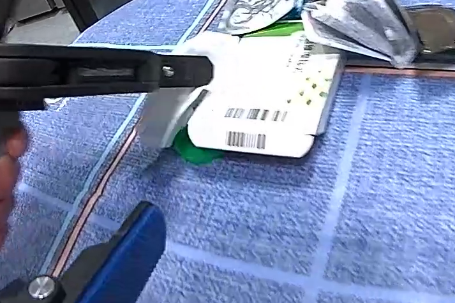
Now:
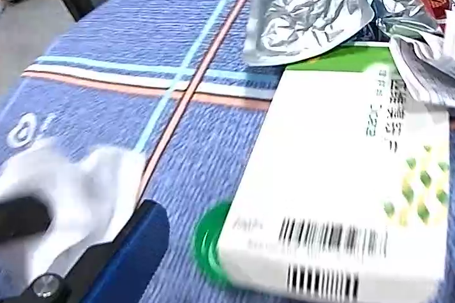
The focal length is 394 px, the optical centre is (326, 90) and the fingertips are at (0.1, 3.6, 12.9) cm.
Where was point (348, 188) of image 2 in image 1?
[267, 92]
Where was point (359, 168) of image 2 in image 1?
[276, 83]
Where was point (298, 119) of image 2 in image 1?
[245, 61]
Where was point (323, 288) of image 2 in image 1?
[246, 144]
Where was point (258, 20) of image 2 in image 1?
[230, 11]
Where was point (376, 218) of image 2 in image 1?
[281, 105]
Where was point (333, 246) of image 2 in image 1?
[253, 119]
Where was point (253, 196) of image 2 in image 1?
[211, 98]
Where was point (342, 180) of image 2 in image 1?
[264, 88]
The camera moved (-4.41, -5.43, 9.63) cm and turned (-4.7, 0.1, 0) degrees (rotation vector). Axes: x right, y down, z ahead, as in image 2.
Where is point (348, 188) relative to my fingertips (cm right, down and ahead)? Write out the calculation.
Match in image 1: (267, 92)
Lens distortion: small
Without the rotation = (267, 92) rotated by (4.7, -0.1, 0) degrees = (266, 60)
Parallax in y = 60 - 188 = -128 px
Pixels from centre = 60 - 90 = -30 px
Depth = (focal length × move down - pixels from centre × move ahead) / parallax = (394 × (-5.43) - (-30) × 9.63) / (-128) = (-2139.42 - (-288.9)) / (-128) = -1850.52 / (-128) = 14.5 cm
Right of the camera = (x - centre x) × depth / focal length = (348 - 326) × 14.5 / 394 = 0.8 cm
Down from the camera = (y - centre y) × depth / focal length = (188 - 90) × 14.5 / 394 = 3.6 cm
Offset = (right, down, depth) - fingertips = (0.8, 3.6, 14.5) - (0.1, 3.6, 12.9) = (0.7, 0.0, 1.6) cm
Between the fingers? no
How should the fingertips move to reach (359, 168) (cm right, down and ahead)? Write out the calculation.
Match in image 1: (276, 83)
Lens distortion: small
Without the rotation = (276, 83) rotated by (4.7, -0.1, 0) degrees = (275, 51)
Parallax in y = 51 - 168 = -117 px
Pixels from centre = 51 - 90 = -39 px
Depth = (focal length × move down - pixels from centre × move ahead) / parallax = (394 × (-5.43) - (-39) × 9.63) / (-117) = (-2139.42 - (-375.57)) / (-117) = -1763.85 / (-117) = 15.1 cm
Right of the camera = (x - centre x) × depth / focal length = (359 - 326) × 15.1 / 394 = 1.3 cm
Down from the camera = (y - centre y) × depth / focal length = (168 - 90) × 15.1 / 394 = 3.0 cm
Offset = (right, down, depth) - fingertips = (1.3, 3.0, 15.1) - (0.1, 3.6, 12.9) = (1.2, -0.6, 2.2) cm
Between the fingers? no
